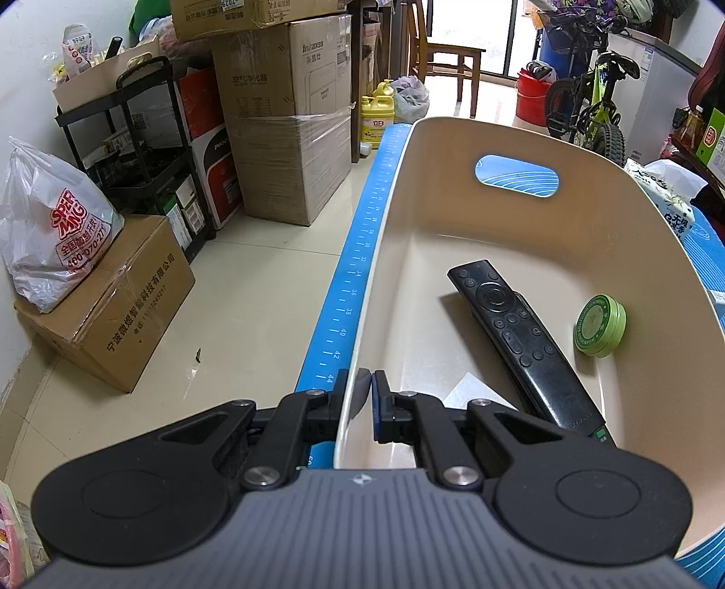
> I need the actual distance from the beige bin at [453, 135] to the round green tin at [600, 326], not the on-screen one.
19.2 centimeters
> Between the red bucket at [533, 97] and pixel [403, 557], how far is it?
221.5 centimeters
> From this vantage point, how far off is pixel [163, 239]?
72.3 centimeters
